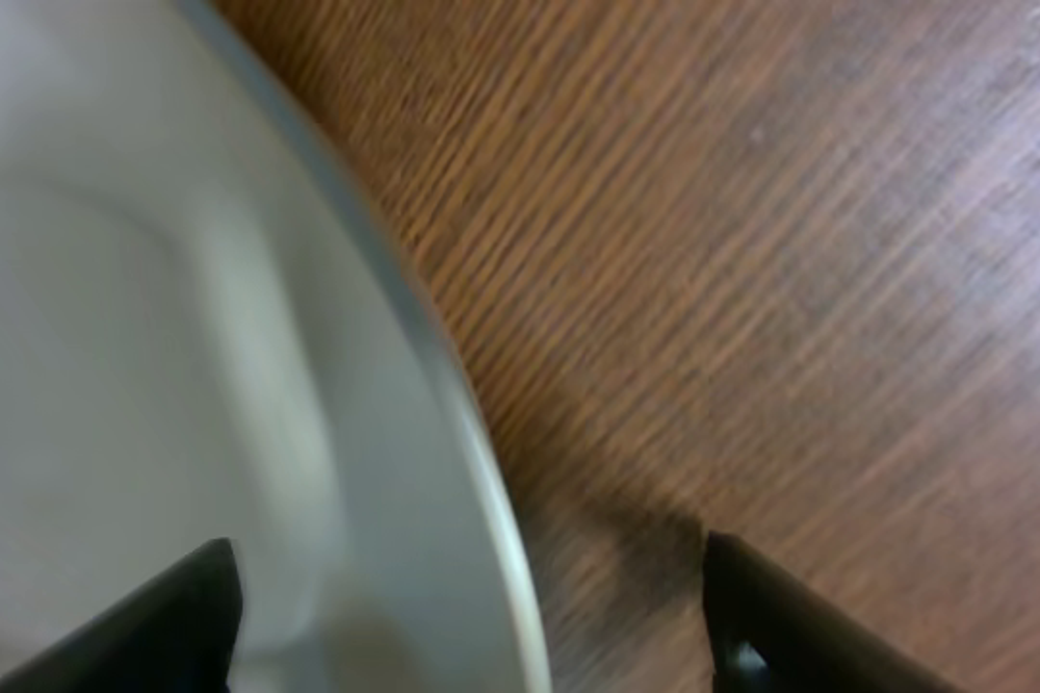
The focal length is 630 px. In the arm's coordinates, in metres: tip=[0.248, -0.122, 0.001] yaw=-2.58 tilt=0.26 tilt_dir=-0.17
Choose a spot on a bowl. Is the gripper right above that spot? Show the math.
Bowl: pixel (79, 347)
Spot straight below the gripper: (468, 535)
Error right in the image ~ -0.069 m
Error up in the image ~ 0.029 m
Image right, in the arm's axes = (cos(yaw), sin(yaw)) = (cos(-2.58), sin(-2.58)) = (-0.846, -0.533)
Image up, in the arm's axes = (-sin(yaw), cos(yaw)) = (0.533, -0.846)
Move = error right * image right + error up * image up = -0.069 * (-0.846, -0.533) + 0.029 * (0.533, -0.846) = (0.074, 0.012) m
New position = tip + move = (0.248, -0.122) + (0.074, 0.012) = (0.322, -0.110) m
Length of the move = sqrt(0.074**2 + 0.012**2) = 0.075 m
Lined up (within 0.02 m)? 0.075 >= 0.02, so no
